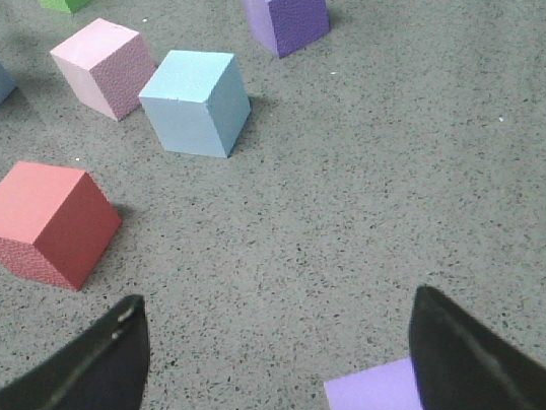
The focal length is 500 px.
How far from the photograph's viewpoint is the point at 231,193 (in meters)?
0.387

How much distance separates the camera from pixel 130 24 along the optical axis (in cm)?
57.7

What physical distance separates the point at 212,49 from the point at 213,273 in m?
0.271

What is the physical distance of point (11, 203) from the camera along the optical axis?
337mm

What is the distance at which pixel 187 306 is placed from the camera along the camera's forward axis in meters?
0.332

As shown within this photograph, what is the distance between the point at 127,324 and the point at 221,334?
0.224 metres

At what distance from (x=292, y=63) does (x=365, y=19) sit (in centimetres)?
9.2

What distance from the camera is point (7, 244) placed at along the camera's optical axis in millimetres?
325

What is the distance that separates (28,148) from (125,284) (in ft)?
0.660

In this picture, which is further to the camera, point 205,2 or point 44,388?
point 205,2

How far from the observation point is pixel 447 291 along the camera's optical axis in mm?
305

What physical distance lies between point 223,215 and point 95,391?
11.43 inches

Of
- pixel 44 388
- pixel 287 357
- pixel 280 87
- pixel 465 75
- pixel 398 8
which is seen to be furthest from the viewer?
pixel 398 8

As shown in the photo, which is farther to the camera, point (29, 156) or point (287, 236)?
point (29, 156)

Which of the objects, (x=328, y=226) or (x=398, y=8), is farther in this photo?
(x=398, y=8)

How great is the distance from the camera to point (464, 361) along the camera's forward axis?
0.286ft

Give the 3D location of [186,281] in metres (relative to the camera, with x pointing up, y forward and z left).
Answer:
(-0.052, 0.345, 0.059)

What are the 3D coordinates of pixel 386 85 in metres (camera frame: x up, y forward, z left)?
(0.103, 0.431, -0.098)

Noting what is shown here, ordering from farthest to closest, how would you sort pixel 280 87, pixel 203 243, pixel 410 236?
1. pixel 280 87
2. pixel 203 243
3. pixel 410 236

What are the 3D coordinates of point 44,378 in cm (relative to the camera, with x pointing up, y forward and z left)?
(-2.7, 8.0, 3.6)

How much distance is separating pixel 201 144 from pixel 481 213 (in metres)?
0.217

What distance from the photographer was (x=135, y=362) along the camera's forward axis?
10.3cm

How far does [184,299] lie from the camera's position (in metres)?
0.336
